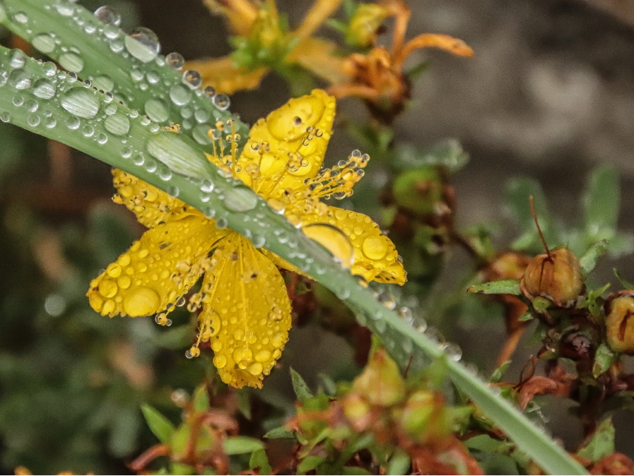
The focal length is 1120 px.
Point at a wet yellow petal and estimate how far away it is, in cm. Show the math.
Pixel: (243, 314)
Opposite edges: (238, 234), (247, 385)
Apparent size = √((247 - 238)² + (385 - 234)²) = 151 px
Physical size ≈ 1.2 cm
Distance = focal length × physical size / apparent size = 1120 × 1.2 / 151 = 8.9 cm
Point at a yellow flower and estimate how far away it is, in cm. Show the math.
Pixel: (233, 256)
Opposite edges: (102, 314), (360, 154)
Apparent size = √((360 - 102)² + (314 - 154)²) = 304 px
Physical size ≈ 2.4 cm
Distance = focal length × physical size / apparent size = 1120 × 2.4 / 304 = 8.8 cm
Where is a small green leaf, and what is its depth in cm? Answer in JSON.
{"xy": [601, 201], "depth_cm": 11.4}
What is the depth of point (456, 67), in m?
0.149
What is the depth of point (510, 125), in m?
0.145
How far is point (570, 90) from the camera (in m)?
0.142
